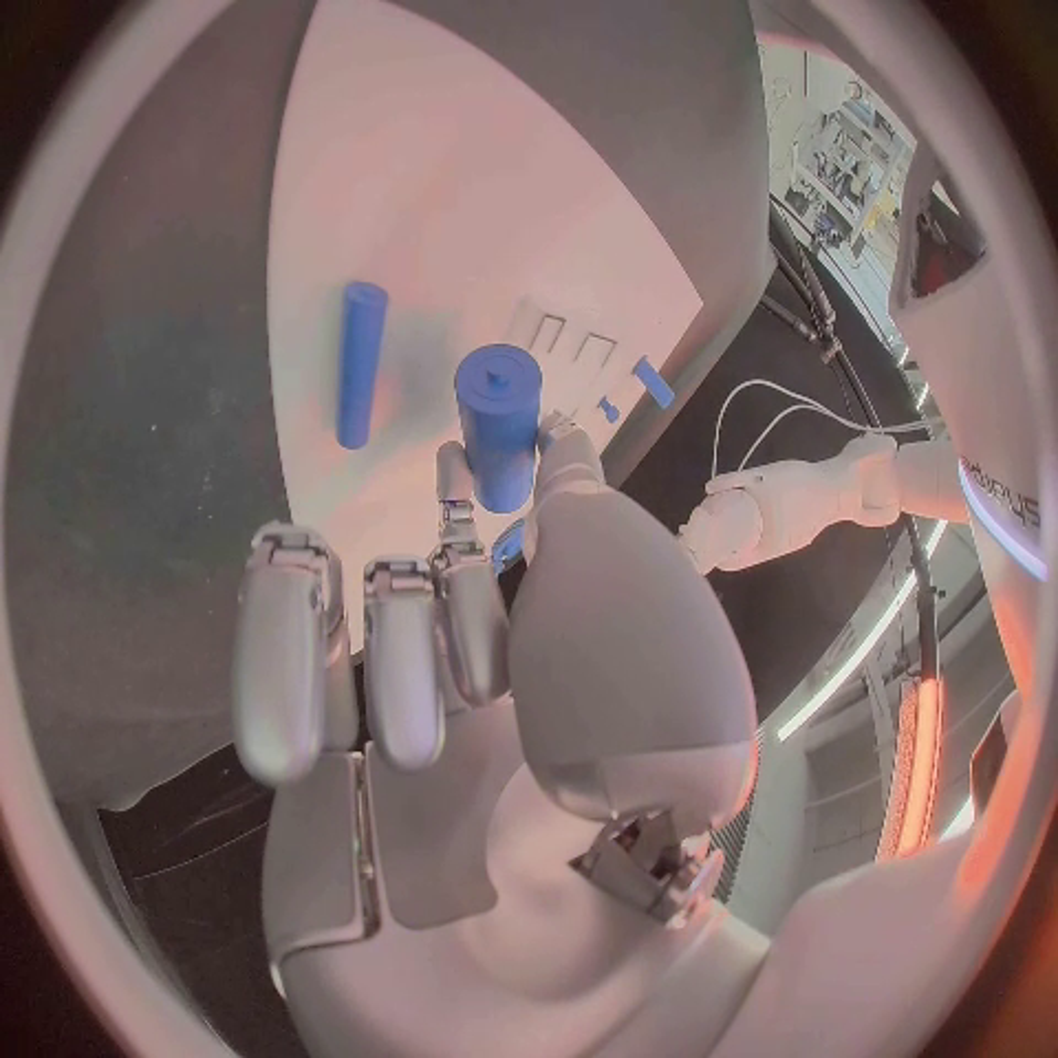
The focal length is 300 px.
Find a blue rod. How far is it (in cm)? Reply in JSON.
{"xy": [362, 364], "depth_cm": 8.4}
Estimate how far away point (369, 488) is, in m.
0.151
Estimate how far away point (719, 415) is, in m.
0.605
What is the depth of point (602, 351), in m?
0.173
